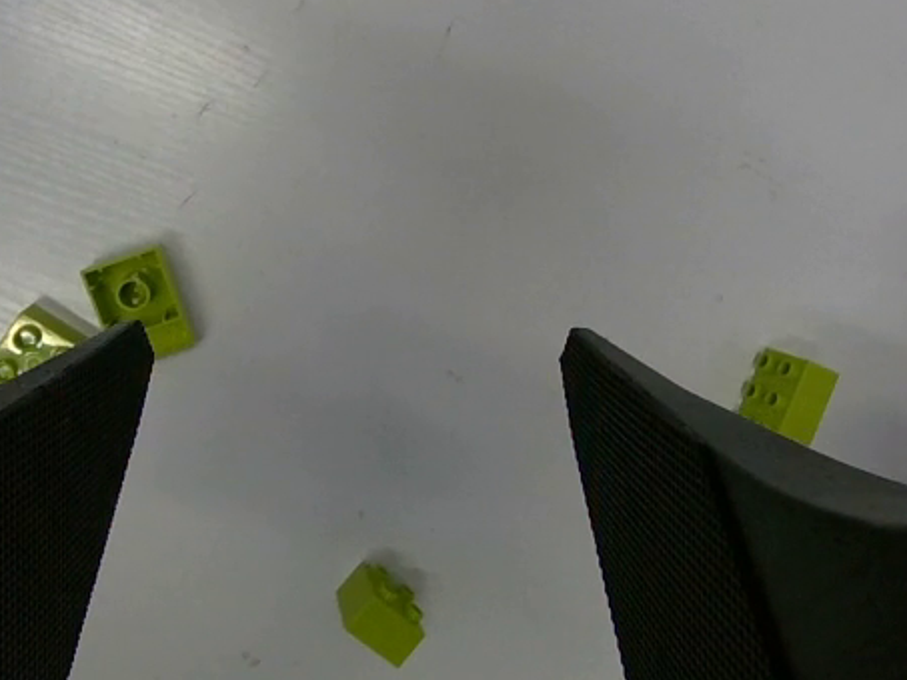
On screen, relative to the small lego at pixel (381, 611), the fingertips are higher.
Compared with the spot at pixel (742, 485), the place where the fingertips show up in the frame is higher.
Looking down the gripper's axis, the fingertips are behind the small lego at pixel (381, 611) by 0.01 metres.
